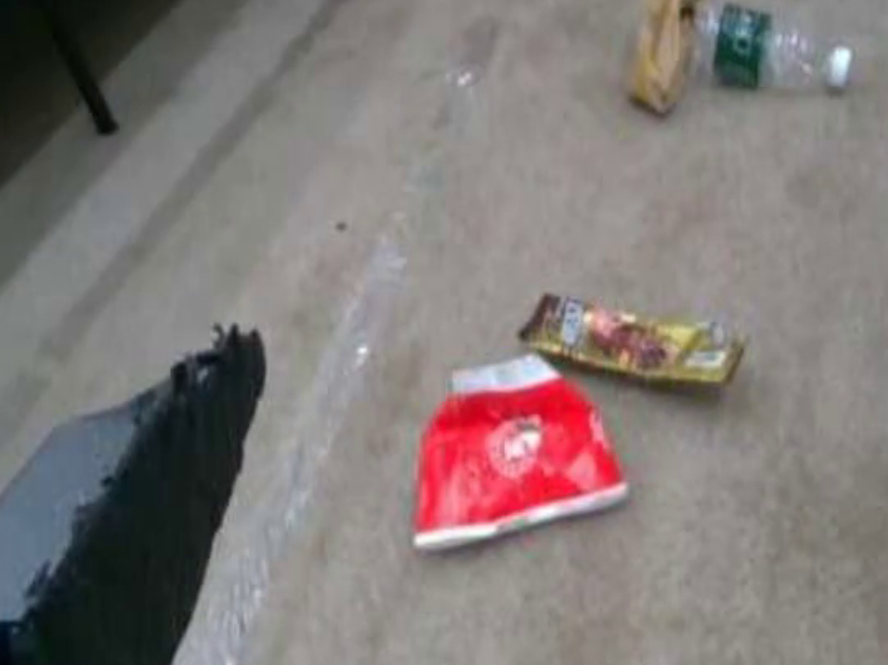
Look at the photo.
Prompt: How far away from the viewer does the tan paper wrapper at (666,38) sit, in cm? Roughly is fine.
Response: 94 centimeters.

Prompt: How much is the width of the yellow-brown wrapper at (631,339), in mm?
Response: Around 58 millimeters across.

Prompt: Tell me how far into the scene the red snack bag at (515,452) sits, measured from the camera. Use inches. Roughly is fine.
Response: Estimated at 25 inches.

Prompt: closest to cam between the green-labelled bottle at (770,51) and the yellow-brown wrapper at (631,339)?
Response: Going with the yellow-brown wrapper.

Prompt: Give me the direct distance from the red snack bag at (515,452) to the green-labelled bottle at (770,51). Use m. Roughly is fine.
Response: Approximately 0.51 meters.

